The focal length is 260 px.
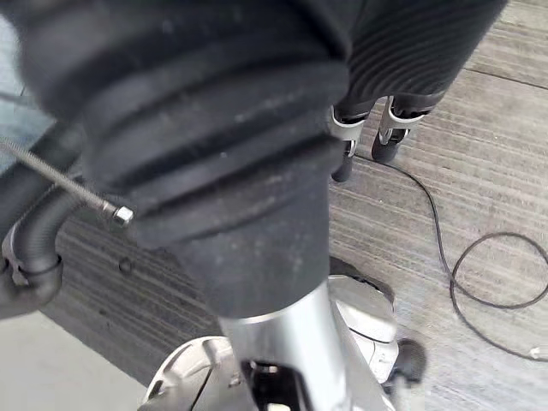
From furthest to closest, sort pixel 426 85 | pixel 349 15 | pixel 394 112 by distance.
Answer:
pixel 394 112 → pixel 426 85 → pixel 349 15

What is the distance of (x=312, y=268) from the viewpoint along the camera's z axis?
7.3cm

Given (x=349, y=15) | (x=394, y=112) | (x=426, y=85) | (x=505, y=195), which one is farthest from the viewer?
(x=505, y=195)

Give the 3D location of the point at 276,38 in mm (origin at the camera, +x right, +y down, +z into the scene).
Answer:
(2, -47, 69)

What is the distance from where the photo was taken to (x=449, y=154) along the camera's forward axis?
0.569 m

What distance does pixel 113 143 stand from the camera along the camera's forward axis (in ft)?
0.186

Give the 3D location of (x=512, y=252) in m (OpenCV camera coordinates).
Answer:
(0.501, 0.077, 0.531)

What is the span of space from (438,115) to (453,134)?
0.053 m

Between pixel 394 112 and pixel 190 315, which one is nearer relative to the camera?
pixel 394 112

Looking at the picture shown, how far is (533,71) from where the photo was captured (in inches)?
21.72

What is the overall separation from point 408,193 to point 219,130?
0.614m

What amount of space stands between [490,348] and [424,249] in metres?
0.234

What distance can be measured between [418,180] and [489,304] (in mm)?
291

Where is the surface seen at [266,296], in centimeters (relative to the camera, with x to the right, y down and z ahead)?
(0.0, 2.1, 6.8)

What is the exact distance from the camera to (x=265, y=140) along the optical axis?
6.2 cm

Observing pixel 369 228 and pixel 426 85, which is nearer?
pixel 426 85

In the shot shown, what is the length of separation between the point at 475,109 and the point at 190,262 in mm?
733

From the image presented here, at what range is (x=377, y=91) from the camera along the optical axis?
0.110 m

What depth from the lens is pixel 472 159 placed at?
1.836 ft

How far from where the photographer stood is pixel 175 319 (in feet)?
2.195

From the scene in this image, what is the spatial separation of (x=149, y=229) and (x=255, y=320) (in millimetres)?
36

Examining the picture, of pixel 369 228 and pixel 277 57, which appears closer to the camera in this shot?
pixel 277 57

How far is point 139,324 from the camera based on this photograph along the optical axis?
685 mm
